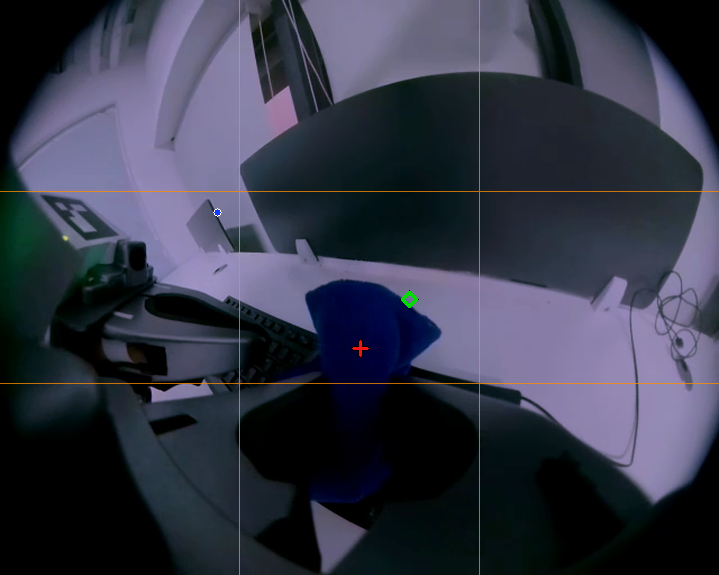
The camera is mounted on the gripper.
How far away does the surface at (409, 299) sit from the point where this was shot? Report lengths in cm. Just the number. 22.5
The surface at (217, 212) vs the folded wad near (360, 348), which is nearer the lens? folded wad near (360, 348)
